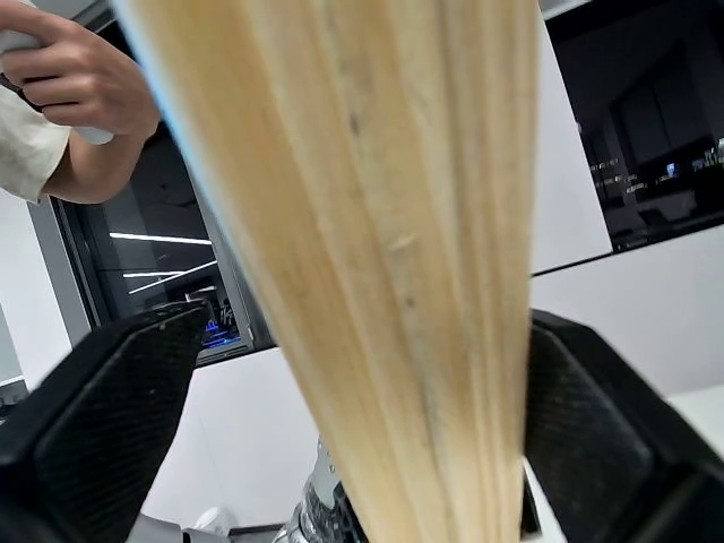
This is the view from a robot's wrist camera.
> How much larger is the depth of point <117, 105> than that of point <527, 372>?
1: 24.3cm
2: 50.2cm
1
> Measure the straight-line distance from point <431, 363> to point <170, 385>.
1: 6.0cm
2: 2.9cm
1
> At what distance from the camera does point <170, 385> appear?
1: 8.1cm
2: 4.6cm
1
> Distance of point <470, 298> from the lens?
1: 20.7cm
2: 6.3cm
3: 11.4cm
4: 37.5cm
2
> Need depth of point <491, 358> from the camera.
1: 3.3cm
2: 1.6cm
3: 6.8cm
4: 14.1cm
3
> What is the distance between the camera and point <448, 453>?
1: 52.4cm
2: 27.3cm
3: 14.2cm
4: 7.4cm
4
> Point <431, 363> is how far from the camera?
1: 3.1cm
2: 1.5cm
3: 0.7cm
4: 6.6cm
4
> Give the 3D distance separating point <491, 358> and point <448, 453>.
2.4cm.
